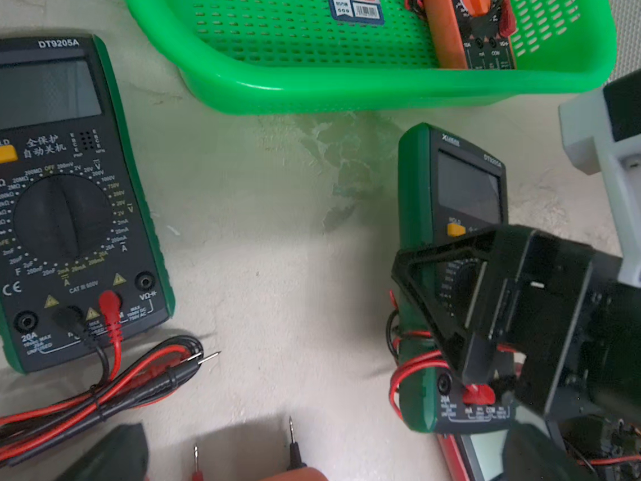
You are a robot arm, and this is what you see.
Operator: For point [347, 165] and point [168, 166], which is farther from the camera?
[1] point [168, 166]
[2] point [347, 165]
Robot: [2]
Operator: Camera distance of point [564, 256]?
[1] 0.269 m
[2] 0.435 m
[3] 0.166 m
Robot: [3]
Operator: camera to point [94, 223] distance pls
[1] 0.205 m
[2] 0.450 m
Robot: [1]
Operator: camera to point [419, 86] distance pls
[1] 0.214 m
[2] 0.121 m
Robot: [1]
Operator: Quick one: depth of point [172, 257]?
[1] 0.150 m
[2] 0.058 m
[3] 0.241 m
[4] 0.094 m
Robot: [3]
